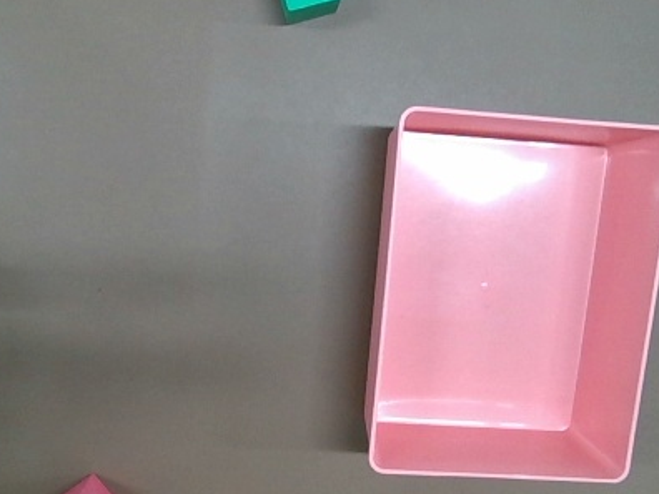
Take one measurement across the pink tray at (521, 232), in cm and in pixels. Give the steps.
Actual size ~ 25.3 cm
Edge pixels: (376, 287), (653, 309)
Size in the image = sqrt((653 - 376)**2 + (309 - 287)**2) = 278 px
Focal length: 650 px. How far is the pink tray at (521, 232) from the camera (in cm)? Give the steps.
Distance = focal length * actual size / size in the image = 650 * 25.3 / 278 = 59.2 cm
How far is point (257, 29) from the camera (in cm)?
60.8
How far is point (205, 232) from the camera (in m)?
0.638
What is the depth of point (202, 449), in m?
0.674
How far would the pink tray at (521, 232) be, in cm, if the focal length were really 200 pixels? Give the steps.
Distance = focal length * actual size / size in the image = 200 * 25.3 / 278 = 18.2 cm
